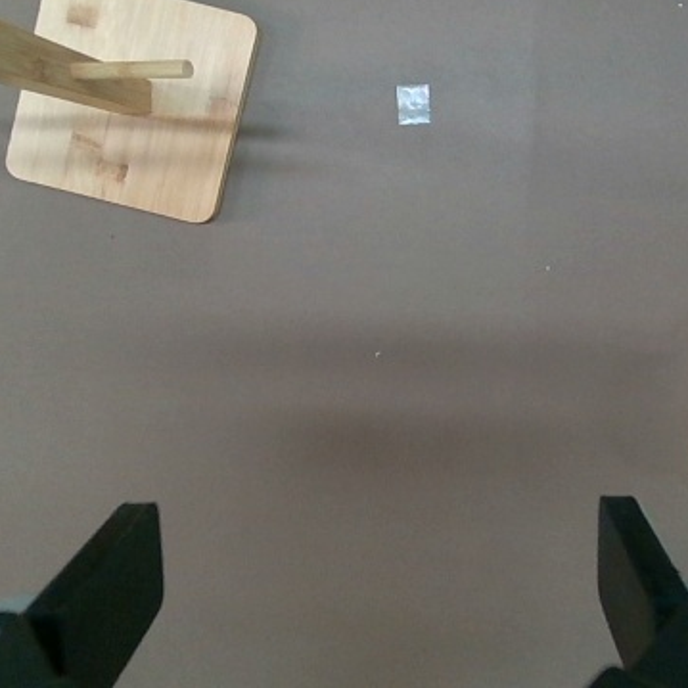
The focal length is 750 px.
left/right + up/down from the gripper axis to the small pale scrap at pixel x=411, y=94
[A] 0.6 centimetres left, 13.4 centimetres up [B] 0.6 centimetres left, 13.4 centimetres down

[A]

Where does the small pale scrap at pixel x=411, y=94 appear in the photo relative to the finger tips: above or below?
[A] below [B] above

[B]

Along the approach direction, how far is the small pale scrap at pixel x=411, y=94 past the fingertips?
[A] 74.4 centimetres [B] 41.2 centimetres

[B]

